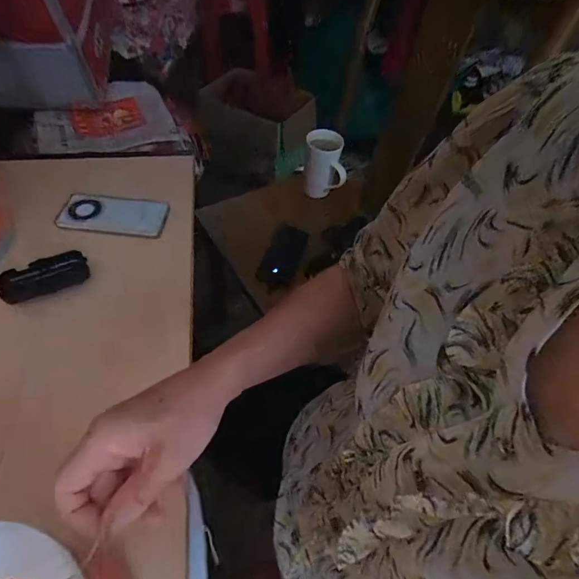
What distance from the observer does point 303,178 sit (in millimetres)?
988

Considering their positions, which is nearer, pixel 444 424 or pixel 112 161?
pixel 444 424

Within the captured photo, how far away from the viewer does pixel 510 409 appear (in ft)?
0.69

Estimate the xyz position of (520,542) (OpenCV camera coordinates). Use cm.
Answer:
(10.2, 11.2, 17.6)

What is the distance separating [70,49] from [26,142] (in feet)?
0.82

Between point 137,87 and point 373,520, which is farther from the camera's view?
point 137,87

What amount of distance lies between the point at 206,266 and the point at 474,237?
654 mm

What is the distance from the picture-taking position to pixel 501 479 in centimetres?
20.3

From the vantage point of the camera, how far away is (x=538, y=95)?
24.5cm

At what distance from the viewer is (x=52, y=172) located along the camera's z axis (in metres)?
0.75

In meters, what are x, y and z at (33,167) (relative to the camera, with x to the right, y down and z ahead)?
(-0.470, -0.225, 0.726)

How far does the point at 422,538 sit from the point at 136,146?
106.3 centimetres

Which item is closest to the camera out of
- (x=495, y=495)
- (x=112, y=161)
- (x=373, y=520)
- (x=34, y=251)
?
(x=495, y=495)

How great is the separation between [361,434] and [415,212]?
187 mm

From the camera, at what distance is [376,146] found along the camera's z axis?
0.96 meters

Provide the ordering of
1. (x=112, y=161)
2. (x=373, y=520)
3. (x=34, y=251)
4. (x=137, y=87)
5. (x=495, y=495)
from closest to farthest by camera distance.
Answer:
(x=495, y=495)
(x=373, y=520)
(x=34, y=251)
(x=112, y=161)
(x=137, y=87)

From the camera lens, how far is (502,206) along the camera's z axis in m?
0.25

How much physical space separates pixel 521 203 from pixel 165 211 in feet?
1.79

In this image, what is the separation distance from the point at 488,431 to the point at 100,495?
252 mm

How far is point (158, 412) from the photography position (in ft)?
0.88

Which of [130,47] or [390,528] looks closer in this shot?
[390,528]

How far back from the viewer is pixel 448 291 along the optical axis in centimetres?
26.6

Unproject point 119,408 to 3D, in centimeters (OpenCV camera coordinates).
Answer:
(-11.8, 8.3, 27.4)
